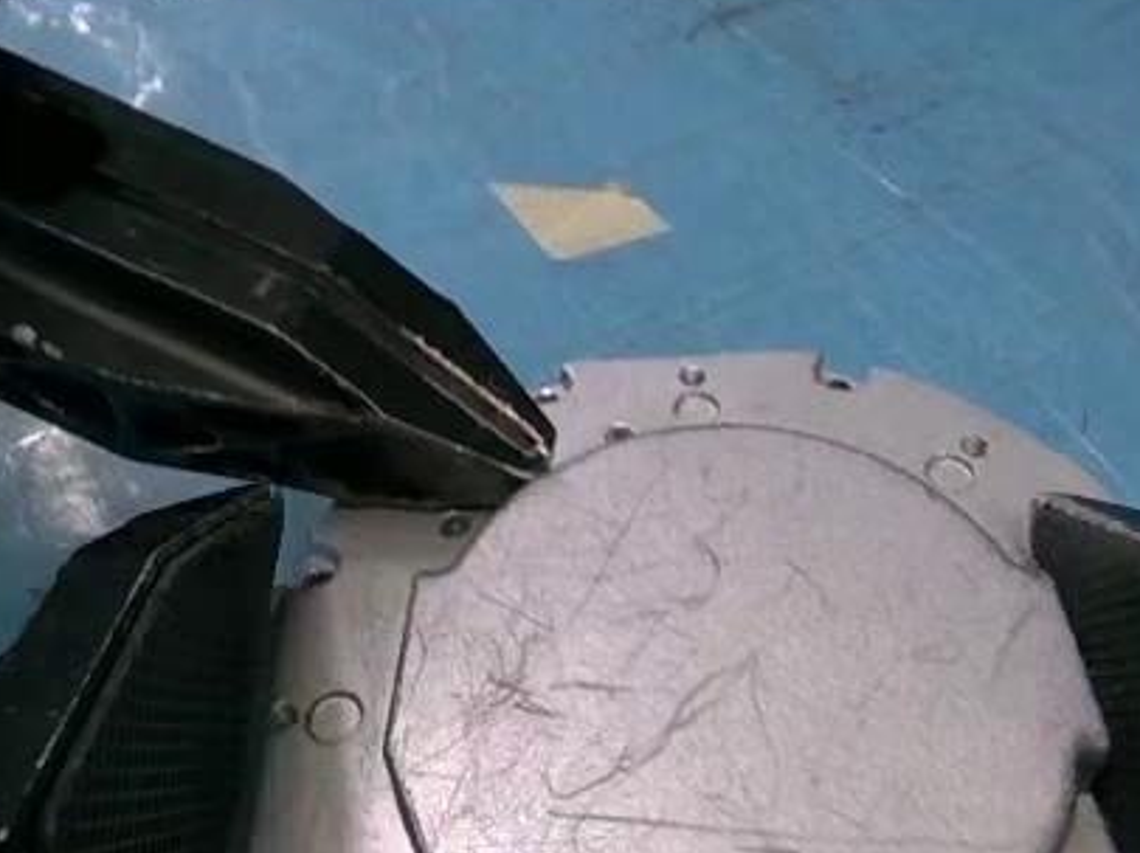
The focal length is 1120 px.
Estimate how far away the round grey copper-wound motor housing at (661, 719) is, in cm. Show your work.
Actual size: about 6.4 cm
Edges: (277, 719), (1099, 719)
Size in the image = 1099 - 277 = 822 px
Depth = focal length * actual size / size in the image = 1120 * 6.4 / 822 = 8.7 cm
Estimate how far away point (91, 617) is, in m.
0.075
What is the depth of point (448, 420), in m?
0.108
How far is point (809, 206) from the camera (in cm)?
21.5
